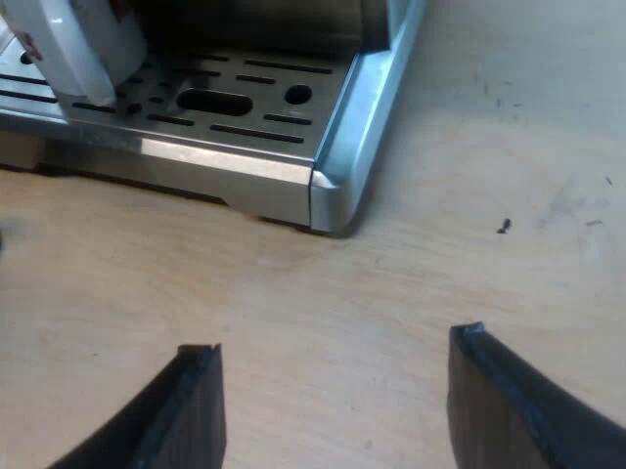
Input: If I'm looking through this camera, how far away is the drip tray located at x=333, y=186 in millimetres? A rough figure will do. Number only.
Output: 372
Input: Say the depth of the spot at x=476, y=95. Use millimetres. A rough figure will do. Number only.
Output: 466
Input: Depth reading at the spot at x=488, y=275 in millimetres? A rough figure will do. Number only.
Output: 382
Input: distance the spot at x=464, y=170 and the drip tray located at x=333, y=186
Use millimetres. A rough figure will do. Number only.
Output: 112
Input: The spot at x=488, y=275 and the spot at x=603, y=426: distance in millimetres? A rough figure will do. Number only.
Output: 311
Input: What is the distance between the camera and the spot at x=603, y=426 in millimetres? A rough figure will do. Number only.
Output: 79
